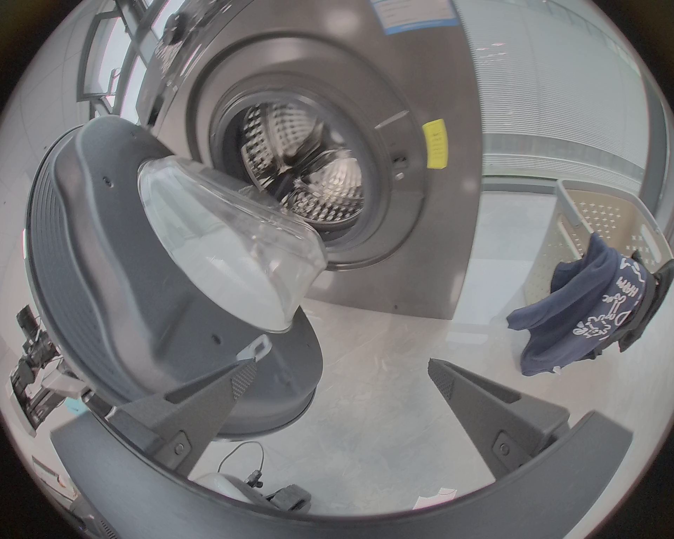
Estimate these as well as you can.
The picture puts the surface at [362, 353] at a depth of 52.2 centimetres.
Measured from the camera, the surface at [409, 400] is 39.0 centimetres away.
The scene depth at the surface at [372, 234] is 31.4 centimetres.
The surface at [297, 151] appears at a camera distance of 52.5 centimetres.
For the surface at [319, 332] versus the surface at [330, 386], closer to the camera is the surface at [330, 386].
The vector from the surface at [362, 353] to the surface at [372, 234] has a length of 38.0 centimetres.
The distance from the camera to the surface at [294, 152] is 53.2 centimetres.
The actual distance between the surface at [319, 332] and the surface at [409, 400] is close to 36.1 centimetres.
